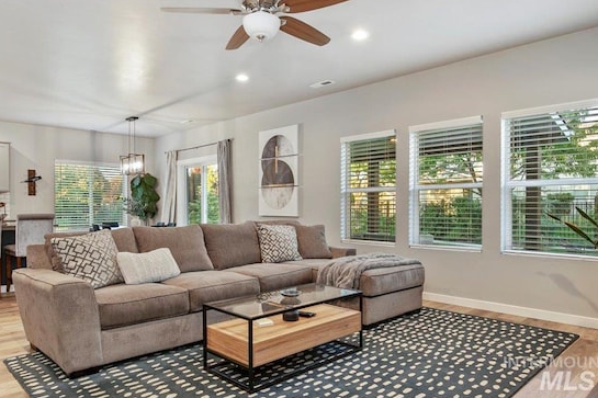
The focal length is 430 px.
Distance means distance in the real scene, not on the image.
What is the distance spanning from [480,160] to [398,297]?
175 cm

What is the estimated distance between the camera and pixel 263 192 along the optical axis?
6.92 m

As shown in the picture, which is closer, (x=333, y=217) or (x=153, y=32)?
(x=153, y=32)

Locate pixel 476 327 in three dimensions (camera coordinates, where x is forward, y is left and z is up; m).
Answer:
(3.81, -1.56, -1.13)

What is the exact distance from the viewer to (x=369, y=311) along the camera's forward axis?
3.73 m

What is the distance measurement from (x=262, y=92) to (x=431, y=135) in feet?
7.66

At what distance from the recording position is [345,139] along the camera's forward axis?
19.0 feet

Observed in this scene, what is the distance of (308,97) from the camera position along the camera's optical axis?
6.11m

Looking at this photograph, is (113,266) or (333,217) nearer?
(113,266)

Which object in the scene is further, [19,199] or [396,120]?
[19,199]

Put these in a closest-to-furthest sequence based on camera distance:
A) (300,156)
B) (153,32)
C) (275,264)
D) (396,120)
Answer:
(153,32) < (275,264) < (396,120) < (300,156)

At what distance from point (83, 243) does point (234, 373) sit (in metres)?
1.59

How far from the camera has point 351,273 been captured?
12.5 ft

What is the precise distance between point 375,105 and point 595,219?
8.76 feet

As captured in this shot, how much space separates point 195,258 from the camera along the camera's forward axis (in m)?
4.07

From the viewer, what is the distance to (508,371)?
9.23ft

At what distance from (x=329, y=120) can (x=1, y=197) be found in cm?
591

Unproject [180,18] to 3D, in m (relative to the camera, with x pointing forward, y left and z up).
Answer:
(3.43, 0.97, 1.49)

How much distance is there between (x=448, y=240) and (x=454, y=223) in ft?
0.71

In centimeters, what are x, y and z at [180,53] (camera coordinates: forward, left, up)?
(424, 120, 148)

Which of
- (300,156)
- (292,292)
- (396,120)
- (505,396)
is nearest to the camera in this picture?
(505,396)

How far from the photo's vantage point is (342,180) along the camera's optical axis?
5878mm

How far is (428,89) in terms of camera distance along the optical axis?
492cm
